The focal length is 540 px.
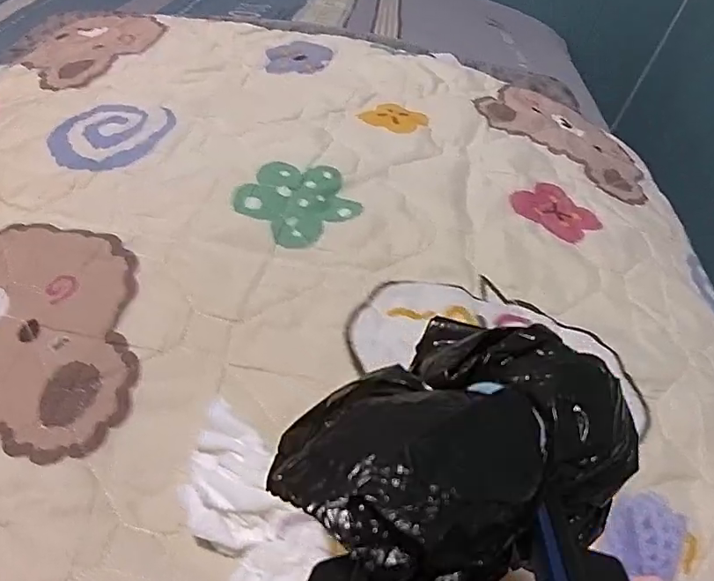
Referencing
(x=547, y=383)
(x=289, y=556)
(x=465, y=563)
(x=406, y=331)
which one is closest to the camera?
(x=465, y=563)

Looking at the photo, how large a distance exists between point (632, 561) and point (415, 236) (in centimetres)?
26.6

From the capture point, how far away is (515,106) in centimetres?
58.5

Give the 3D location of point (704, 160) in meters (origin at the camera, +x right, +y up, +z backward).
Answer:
(0.788, 0.339, -1.058)

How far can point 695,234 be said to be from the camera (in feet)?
3.428

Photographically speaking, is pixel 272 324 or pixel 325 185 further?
pixel 325 185

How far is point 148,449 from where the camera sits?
253 millimetres

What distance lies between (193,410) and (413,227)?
215 millimetres

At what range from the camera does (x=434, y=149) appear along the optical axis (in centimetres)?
48.6

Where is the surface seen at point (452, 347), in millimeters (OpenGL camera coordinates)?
(24, -15, -137)

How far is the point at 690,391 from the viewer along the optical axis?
0.333 meters

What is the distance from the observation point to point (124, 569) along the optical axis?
8.11 inches

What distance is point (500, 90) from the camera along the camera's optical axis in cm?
60.8

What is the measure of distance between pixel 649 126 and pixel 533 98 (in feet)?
3.255

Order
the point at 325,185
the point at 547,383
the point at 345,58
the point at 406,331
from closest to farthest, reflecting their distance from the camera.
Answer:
1. the point at 547,383
2. the point at 406,331
3. the point at 325,185
4. the point at 345,58

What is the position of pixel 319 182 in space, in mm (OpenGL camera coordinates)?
(-31, 85, -423)

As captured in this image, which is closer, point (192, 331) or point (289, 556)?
point (289, 556)

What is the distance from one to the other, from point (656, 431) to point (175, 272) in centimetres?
32.9

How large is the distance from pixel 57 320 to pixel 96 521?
0.131m

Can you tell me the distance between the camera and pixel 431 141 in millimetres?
497

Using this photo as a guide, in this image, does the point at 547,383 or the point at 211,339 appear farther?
the point at 211,339

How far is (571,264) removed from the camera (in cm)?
40.9

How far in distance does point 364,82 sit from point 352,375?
36.7 cm
